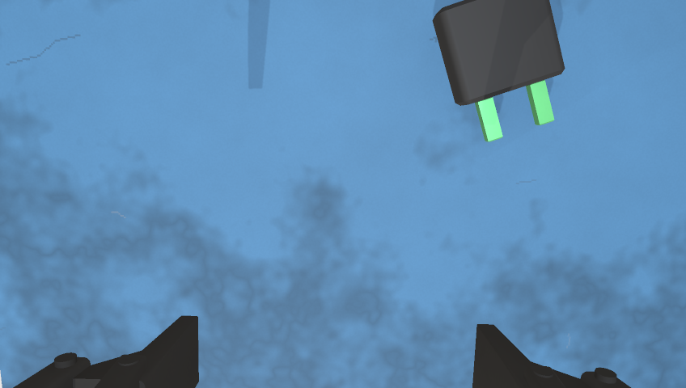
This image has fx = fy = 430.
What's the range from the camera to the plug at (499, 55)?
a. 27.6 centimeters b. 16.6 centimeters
b. 16.6 centimeters
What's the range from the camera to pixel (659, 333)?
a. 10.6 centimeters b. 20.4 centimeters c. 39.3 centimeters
b. 20.4 centimeters
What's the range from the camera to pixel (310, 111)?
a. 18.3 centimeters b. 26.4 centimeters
a. 18.3 centimeters
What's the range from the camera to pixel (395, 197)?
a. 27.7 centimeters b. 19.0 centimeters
b. 19.0 centimeters
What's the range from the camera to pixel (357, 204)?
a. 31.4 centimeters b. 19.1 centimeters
b. 19.1 centimeters
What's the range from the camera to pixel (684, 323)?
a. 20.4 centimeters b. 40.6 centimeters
a. 20.4 centimeters
